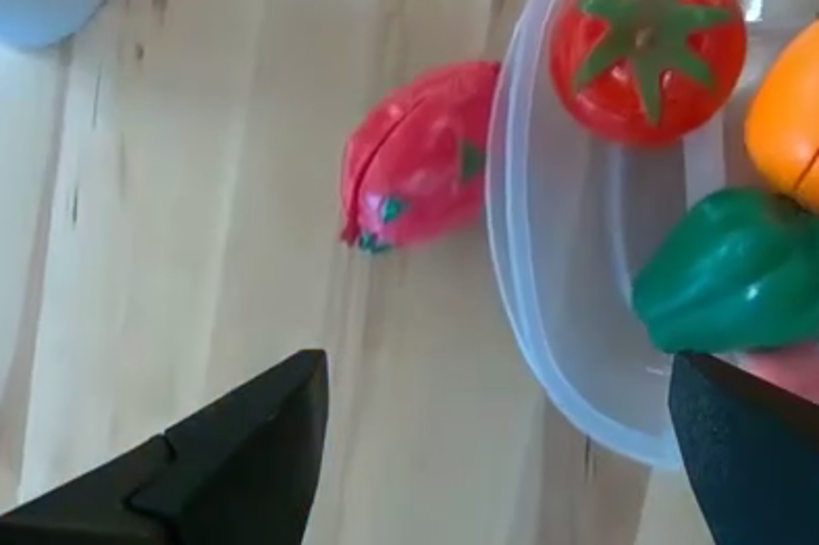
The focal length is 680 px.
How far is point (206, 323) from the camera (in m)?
0.28
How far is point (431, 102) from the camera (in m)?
0.21
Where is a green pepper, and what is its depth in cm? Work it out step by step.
Pixel: (738, 273)
Edge pixels: (738, 188), (738, 352)
Span in pixels = 352 − 188 = 164 px
Actual span ≈ 4.6 cm
Distance = focal length × actual span ÷ span in pixels = 680 × 4.6 ÷ 164 = 19.1 cm
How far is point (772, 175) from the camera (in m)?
0.19
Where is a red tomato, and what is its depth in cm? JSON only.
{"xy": [649, 42], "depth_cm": 18.0}
